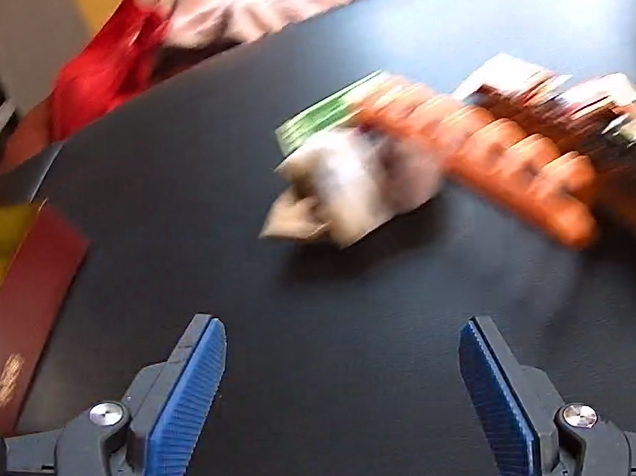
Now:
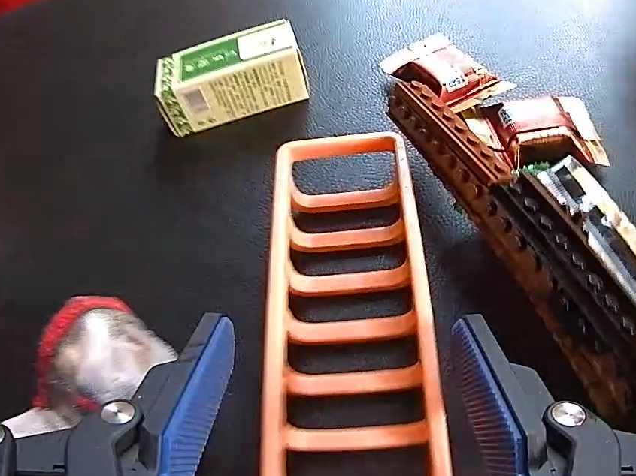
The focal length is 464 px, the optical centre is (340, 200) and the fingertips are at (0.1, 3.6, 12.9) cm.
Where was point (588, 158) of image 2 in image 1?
[635, 112]
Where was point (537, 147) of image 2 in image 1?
[593, 117]
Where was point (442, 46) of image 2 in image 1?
[506, 61]
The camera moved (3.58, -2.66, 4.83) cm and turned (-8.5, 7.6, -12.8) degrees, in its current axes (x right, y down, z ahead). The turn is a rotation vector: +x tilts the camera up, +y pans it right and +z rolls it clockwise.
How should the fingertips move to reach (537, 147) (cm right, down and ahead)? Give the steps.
Same point in image 1: (593, 117)
Lens distortion: noticeable, but triangulation still works here
Corrected for the turn = (593, 117) rotated by (8.5, -7.6, 12.8) degrees = (543, 102)
Shift in y = 102 − 147 = -45 px
Pixels from centre = 102 − 200 = -98 px
Depth = (focal length × move down − pixels from centre × move ahead) ÷ shift = (464 × (-2.66) − (-98) × 4.83) ÷ (-45) = (-1234.24 − (-473.34)) ÷ (-45) = -760.9 ÷ (-45) = 16.9 cm
Right of the camera ≈ 7.6 cm
Down from the camera ≈ -2.1 cm
From the fingertips = (right, down, depth) − fingertips = (7.6, -2.1, 16.9) − (0.1, 3.6, 12.9) = (7.5, -5.7, 4.0) cm
Would the fingertips close on that exact spot? no
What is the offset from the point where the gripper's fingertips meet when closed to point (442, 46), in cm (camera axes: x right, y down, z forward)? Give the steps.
Same point in image 1: (506, 61)
Lens distortion: too large to triangulate
Depth by eye ≈ 22.5 cm
Right of the camera ≈ 5.2 cm
Down from the camera ≈ -8.0 cm
From the fingertips = (right, down, depth) − fingertips = (5.2, -8.0, 22.5) − (0.1, 3.6, 12.9) = (5.1, -11.6, 9.6) cm
Would the fingertips close on that exact spot? no
